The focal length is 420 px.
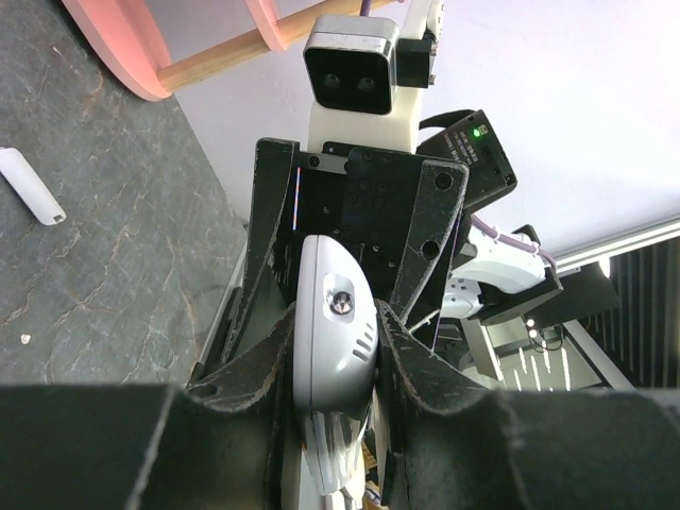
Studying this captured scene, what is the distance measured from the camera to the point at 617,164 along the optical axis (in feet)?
2.478

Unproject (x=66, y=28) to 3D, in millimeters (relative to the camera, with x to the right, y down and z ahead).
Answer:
(-286, -233, 421)

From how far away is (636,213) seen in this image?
31.87 inches

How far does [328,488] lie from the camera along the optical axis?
0.377 ft

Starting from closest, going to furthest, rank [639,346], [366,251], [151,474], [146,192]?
[151,474] < [366,251] < [146,192] < [639,346]

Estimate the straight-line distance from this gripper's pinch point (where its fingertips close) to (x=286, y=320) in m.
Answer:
0.031

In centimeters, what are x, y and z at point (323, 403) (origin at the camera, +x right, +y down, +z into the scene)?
(-0.5, 3.3, 9.3)

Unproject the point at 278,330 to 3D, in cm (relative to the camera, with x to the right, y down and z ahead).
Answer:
(-1.8, 2.0, 11.4)

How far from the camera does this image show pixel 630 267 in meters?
3.177

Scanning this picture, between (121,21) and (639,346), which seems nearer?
(121,21)

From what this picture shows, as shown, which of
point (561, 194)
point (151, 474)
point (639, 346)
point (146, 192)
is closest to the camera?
point (151, 474)

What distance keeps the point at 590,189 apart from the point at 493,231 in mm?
473

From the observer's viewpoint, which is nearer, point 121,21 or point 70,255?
point 70,255

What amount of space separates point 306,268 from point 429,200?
109mm

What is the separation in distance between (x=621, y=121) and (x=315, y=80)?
72.3cm

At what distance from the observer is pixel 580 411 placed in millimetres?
33

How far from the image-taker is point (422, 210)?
19.5cm

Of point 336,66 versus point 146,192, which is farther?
point 146,192

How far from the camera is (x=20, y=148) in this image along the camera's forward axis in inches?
12.43

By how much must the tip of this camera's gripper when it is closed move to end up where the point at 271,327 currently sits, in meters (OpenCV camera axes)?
(-0.035, 0.016, 0.058)

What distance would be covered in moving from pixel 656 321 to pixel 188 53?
3.605 meters

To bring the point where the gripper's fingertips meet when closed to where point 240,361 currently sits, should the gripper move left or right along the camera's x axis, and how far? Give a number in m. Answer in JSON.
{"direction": "left", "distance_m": 0.021}

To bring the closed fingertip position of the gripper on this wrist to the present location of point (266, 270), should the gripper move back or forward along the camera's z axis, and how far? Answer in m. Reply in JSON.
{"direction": "forward", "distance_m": 0.047}

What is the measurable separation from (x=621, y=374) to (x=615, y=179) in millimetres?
3799

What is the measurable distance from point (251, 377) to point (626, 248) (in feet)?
3.080

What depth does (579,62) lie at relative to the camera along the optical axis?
666 millimetres

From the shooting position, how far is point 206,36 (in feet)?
2.040
